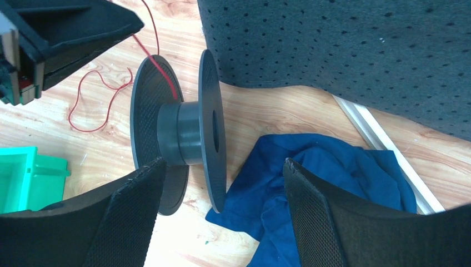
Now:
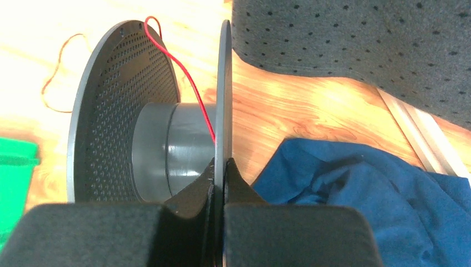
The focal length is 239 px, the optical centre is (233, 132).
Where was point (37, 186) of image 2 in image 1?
[69, 192]
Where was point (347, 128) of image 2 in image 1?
[308, 123]
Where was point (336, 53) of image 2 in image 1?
[286, 69]
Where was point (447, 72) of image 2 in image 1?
[351, 76]
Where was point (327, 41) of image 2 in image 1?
[276, 62]
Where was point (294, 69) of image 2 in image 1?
[259, 84]
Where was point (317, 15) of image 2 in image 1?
[263, 47]
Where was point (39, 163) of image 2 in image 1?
[69, 174]
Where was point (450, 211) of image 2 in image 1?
[377, 174]
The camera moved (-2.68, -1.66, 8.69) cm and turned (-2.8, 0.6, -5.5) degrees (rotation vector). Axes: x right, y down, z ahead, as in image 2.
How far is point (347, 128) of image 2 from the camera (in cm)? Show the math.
In image 1: (308, 123)
Lens distortion: small
Corrected for the turn = (308, 123) rotated by (2.8, -0.6, 5.5) degrees = (307, 118)
Parallax in x = 307 − 347 = -40 px
Pixels from centre = 307 − 233 = 74 px
Depth = (focal length × move right − pixels from centre × move ahead) / parallax = (239 × (-2.68) − 74 × 8.69) / (-40) = (-640.52 − 643.06) / (-40) = -1283.58 / (-40) = 32.1 cm
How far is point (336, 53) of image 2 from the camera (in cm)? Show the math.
In image 1: (286, 69)
Lens distortion: small
Corrected for the turn = (286, 69) rotated by (2.8, -0.6, 5.5) degrees = (291, 62)
Parallax in x = 291 − 336 = -45 px
Pixels from centre = 291 − 233 = 58 px
Depth = (focal length × move right − pixels from centre × move ahead) / parallax = (239 × (-2.68) − 58 × 8.69) / (-45) = (-640.52 − 504.02) / (-45) = -1144.54 / (-45) = 25.4 cm
